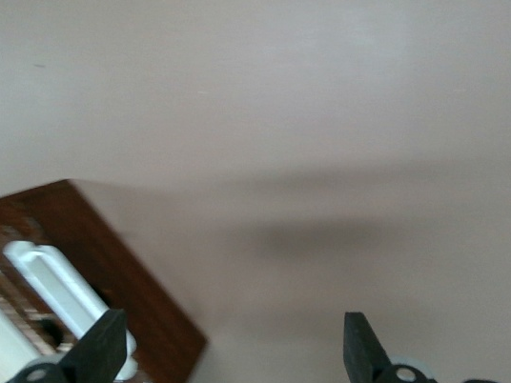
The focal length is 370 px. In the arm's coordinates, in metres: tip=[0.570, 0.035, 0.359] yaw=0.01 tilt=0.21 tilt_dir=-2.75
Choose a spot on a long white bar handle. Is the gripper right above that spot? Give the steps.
Long white bar handle: pixel (68, 300)
Spot straight below the gripper: (301, 154)
Offset right in the picture ≈ -0.257 m
Offset up in the picture ≈ -0.150 m
Picture right, in the arm's axes = (cos(yaw), sin(yaw)) = (cos(0.01), sin(0.01)) = (1.000, 0.010)
Picture up, in the arm's axes = (-sin(yaw), cos(yaw)) = (-0.010, 1.000)
Move = offset right · picture right + offset up · picture up = -0.257 · (1.000, 0.010) + (-0.150) · (-0.010, 1.000) = (-0.256, -0.153) m
New position = tip + move = (0.570, 0.035) + (-0.256, -0.153) = (0.314, -0.118) m
Distance to move = √((-0.256)² + (-0.153)²) = 0.298 m
Lined up (within 0.02 m)? 0.298 ≥ 0.02, so no
